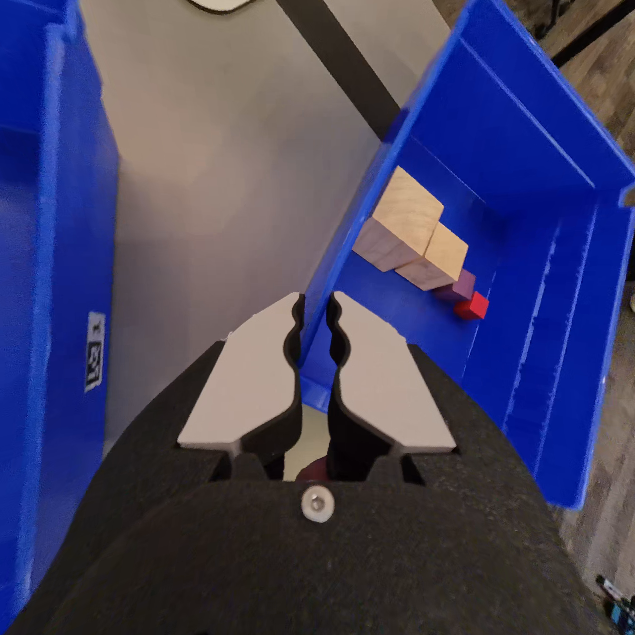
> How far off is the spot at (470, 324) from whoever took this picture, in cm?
28.9
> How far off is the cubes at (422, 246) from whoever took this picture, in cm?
21.8
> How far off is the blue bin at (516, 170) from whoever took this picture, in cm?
26.9
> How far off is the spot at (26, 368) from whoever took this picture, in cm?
15.7
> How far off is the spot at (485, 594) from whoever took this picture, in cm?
4.0
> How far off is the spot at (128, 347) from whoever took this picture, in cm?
17.7
